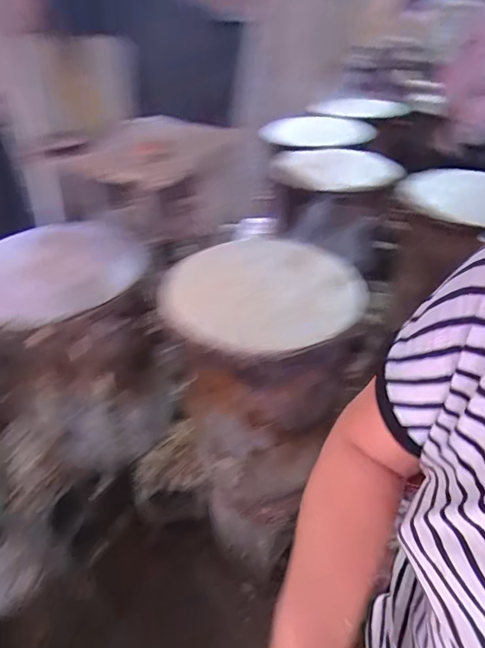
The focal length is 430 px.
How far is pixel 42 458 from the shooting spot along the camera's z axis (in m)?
1.094

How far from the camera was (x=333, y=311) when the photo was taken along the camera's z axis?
790mm

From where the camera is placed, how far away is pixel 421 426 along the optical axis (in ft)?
1.027

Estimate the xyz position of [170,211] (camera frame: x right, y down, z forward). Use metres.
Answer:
(-0.211, -0.327, 1.281)

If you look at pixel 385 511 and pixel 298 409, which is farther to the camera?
pixel 298 409

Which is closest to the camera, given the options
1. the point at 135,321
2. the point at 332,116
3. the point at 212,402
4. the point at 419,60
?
the point at 212,402

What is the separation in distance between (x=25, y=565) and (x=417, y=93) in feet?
8.251

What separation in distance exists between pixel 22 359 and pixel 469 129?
175.1 cm

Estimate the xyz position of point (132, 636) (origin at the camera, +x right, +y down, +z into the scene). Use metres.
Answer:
(-0.285, 0.806, 1.082)

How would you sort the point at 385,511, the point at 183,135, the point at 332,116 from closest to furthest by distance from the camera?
1. the point at 385,511
2. the point at 183,135
3. the point at 332,116

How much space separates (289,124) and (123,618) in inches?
72.33

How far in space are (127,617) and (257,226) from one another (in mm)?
1841

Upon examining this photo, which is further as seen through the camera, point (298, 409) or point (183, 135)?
point (183, 135)

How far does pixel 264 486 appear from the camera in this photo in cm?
98.6

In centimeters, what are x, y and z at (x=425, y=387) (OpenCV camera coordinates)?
(13.1, 4.6, 30.1)

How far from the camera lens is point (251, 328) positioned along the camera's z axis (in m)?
0.761

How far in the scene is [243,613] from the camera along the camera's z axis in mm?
1148

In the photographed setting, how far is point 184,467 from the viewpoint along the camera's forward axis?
42.60 inches

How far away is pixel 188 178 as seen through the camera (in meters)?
1.032

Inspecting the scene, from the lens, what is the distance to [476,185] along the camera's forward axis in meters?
1.336

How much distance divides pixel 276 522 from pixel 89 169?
3.180 feet

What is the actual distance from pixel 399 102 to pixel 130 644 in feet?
7.738

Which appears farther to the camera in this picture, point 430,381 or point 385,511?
point 385,511
